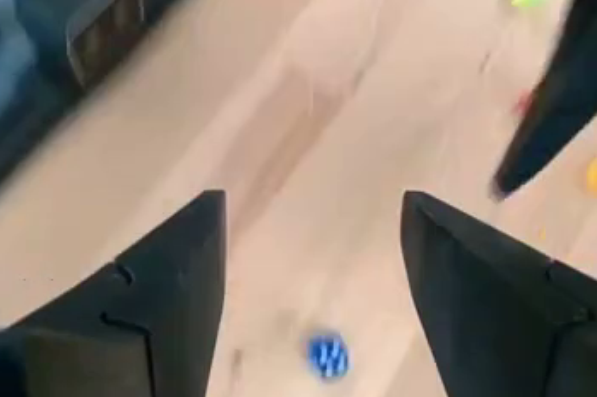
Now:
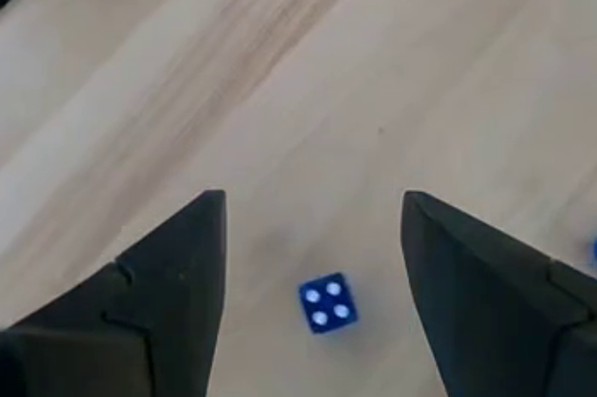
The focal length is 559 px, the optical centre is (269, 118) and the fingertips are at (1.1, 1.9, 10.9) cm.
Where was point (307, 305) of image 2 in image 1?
[312, 361]
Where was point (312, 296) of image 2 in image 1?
[316, 355]
